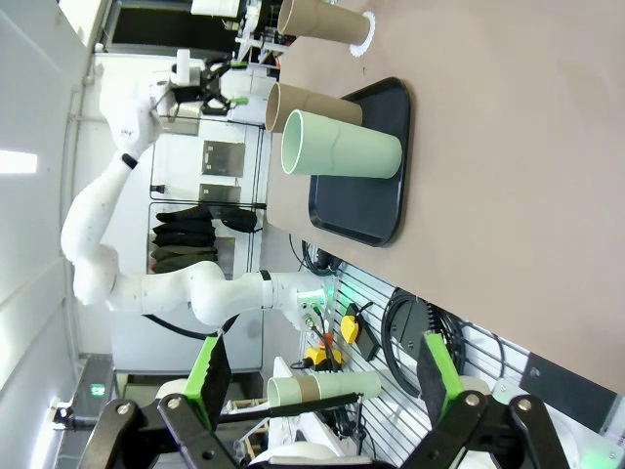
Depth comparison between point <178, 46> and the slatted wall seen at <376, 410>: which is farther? point <178, 46>
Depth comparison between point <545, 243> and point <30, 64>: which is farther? point <30, 64>
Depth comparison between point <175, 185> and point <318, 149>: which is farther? point <175, 185>
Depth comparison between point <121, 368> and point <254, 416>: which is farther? point <121, 368>
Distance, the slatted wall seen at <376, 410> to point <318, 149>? 0.65 m
